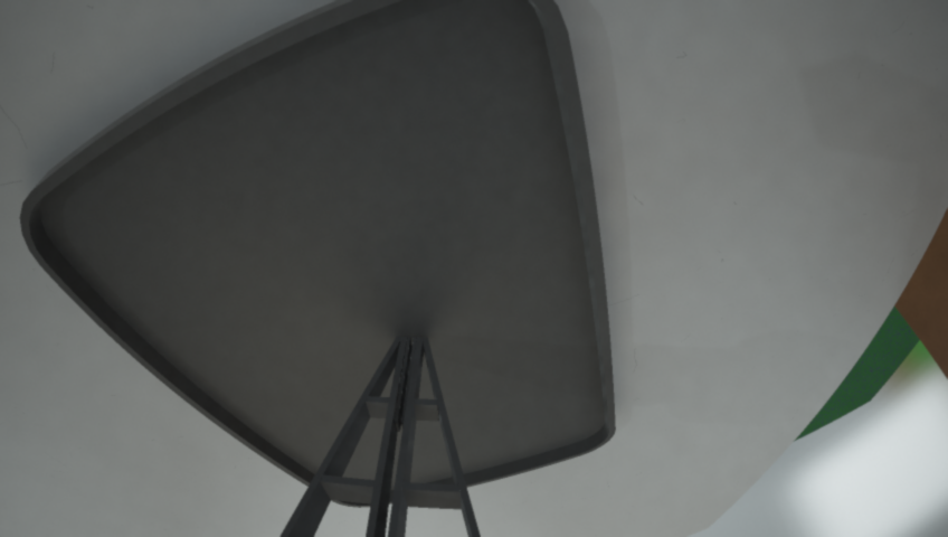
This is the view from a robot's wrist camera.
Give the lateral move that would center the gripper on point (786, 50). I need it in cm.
11.3 to the right
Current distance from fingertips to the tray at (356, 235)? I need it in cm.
4.9
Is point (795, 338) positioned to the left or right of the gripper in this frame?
right
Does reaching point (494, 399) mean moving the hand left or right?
right
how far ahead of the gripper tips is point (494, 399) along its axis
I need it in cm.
1.0
